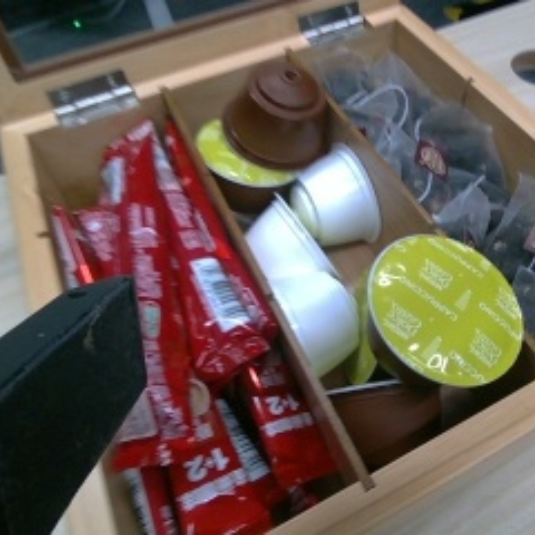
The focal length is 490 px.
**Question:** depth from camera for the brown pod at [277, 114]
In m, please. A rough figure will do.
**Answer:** That's 0.21 m.

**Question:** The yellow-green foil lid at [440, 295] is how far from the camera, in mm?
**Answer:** Close to 156 mm.

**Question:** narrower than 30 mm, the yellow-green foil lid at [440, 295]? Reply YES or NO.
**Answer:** NO.

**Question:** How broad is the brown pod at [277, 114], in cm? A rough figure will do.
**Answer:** Roughly 5 cm.

